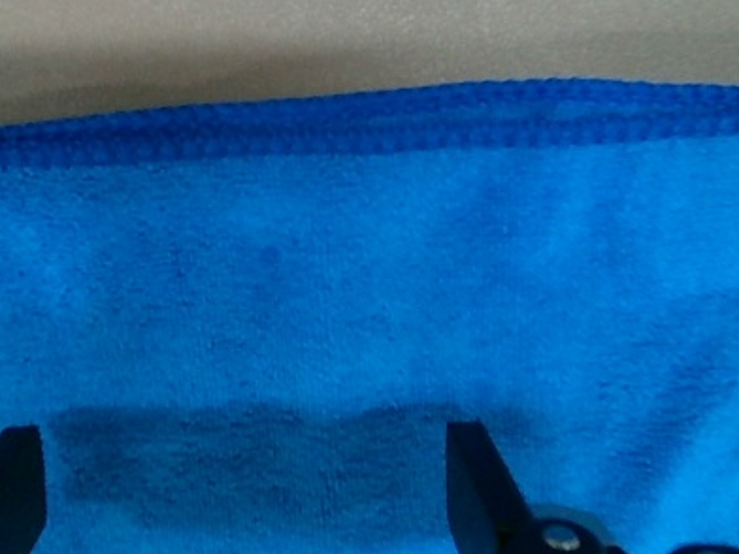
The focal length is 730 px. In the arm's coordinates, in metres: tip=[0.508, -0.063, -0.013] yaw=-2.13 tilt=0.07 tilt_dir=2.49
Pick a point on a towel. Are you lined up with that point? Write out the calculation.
Towel: pixel (240, 306)
Where the gripper would land: (245, 441)
Gap right in the picture ~ 0.000 m
Gap up in the picture ~ 0.036 m
Picture right, in the arm's axes = (cos(yaw), sin(yaw)) = (cos(-2.13), sin(-2.13)) = (-0.531, -0.848)
Picture up, in the arm's axes = (-sin(yaw), cos(yaw)) = (0.848, -0.531)
Move = gap right * picture right + gap up * picture up = 0.000 * (-0.531, -0.848) + 0.036 * (0.848, -0.531) = (0.031, -0.019) m
New position = tip + move = (0.508, -0.063) + (0.031, -0.019) = (0.539, -0.082) m
Length of the move = sqrt(0.031**2 + (-0.019)**2) = 0.036 m
Lined up (within 0.02 m)? 0.036 >= 0.02, so no
